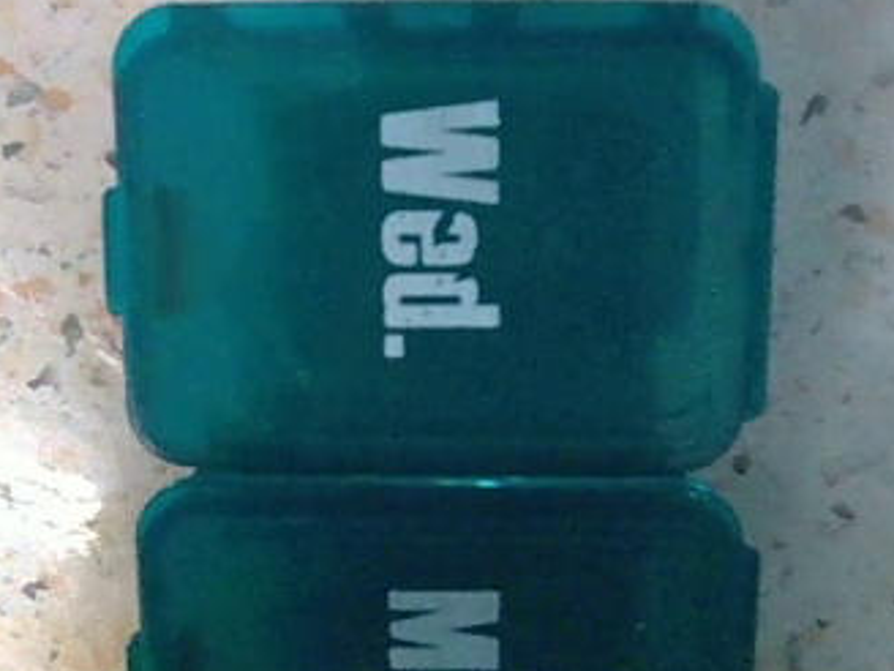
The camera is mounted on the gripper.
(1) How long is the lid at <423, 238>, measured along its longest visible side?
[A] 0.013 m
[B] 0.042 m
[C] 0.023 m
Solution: B
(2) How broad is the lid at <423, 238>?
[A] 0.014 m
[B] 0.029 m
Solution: B
